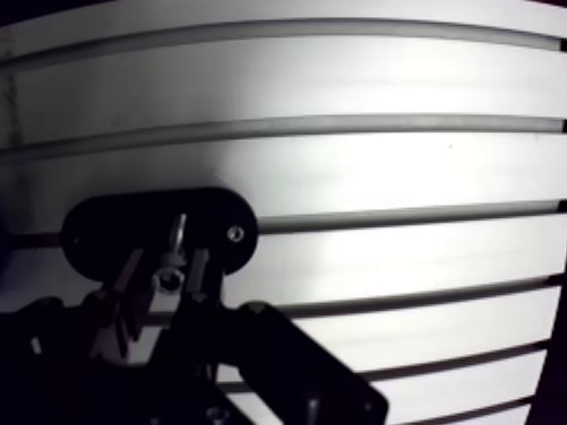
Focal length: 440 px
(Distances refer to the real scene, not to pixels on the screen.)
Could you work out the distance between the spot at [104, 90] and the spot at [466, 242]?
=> 0.213 metres
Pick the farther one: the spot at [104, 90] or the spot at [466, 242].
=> the spot at [466, 242]
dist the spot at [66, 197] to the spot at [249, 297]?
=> 0.114 metres
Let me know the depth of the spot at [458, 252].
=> 0.235 metres
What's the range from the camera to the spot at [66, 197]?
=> 0.212 metres
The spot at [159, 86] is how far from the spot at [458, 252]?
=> 0.186 metres
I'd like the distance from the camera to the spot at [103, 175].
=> 0.211 metres
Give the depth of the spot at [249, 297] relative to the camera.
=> 0.232 metres
